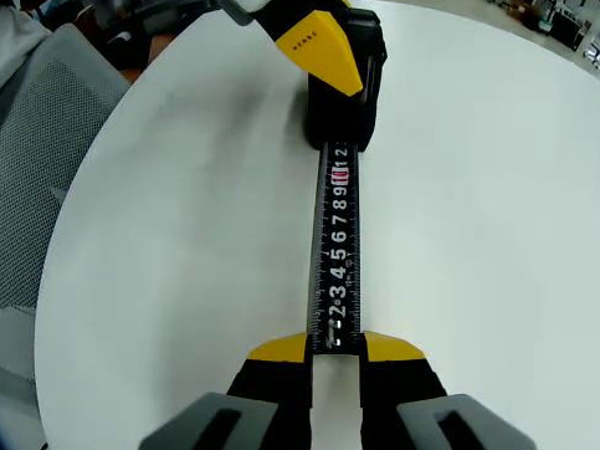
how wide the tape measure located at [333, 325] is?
That'd be about 0.9 inches.

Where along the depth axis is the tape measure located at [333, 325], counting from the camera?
Around 4.3 inches.

